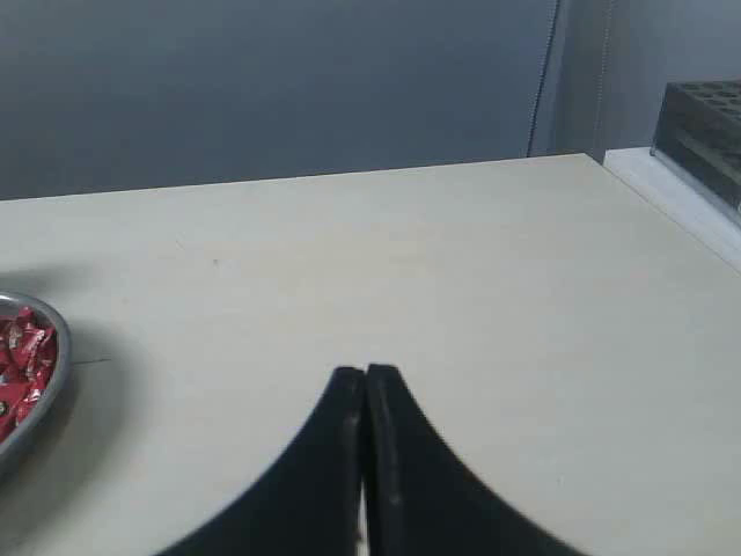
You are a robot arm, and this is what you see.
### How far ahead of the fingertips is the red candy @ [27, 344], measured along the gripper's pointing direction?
24.1 cm

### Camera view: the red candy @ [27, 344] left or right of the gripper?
Left

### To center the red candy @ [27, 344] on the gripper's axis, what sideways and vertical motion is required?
Left 22.5 cm, down 11.9 cm

